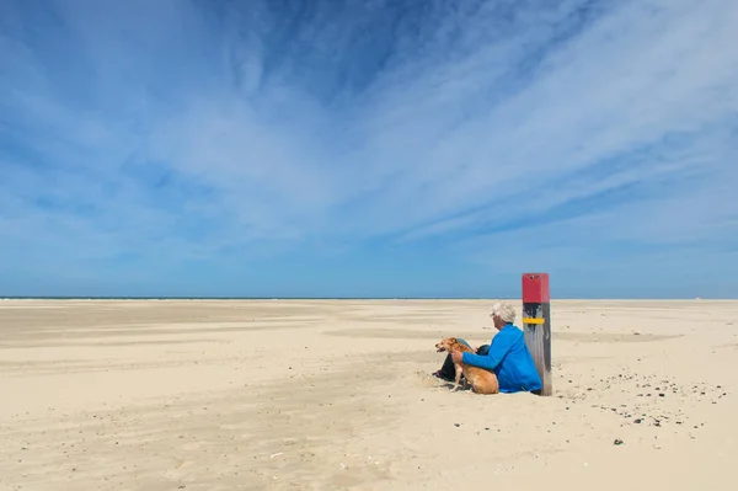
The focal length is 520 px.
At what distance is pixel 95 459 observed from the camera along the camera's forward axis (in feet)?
18.4

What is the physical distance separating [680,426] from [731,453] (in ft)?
3.50

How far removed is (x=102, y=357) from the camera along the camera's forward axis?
13758mm

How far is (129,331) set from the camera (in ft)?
72.1

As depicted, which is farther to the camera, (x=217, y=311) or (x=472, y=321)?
(x=217, y=311)

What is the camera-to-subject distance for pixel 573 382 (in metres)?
9.80

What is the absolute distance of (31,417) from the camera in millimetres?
7520

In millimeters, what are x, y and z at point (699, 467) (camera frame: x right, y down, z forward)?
(2979, 1997, 4715)

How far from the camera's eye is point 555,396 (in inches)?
325

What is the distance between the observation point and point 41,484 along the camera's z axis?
4891 mm

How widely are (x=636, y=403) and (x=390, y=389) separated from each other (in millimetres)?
3882

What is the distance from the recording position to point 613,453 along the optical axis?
17.1 feet

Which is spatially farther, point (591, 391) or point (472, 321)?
point (472, 321)

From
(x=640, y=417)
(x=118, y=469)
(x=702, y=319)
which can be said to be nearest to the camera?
(x=118, y=469)

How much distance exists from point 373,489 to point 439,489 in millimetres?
581

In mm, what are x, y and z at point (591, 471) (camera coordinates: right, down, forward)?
(2001, 2040, 4711)

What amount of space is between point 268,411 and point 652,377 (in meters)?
7.11

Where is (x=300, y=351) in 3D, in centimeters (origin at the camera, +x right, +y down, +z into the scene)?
(-198, 306, 1513)

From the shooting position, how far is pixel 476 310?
44.6 metres

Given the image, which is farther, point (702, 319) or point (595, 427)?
point (702, 319)

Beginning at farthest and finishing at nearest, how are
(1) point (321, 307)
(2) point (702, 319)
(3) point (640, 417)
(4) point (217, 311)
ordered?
(1) point (321, 307) > (4) point (217, 311) > (2) point (702, 319) > (3) point (640, 417)

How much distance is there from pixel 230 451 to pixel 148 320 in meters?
26.5

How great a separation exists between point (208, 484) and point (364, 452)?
166cm
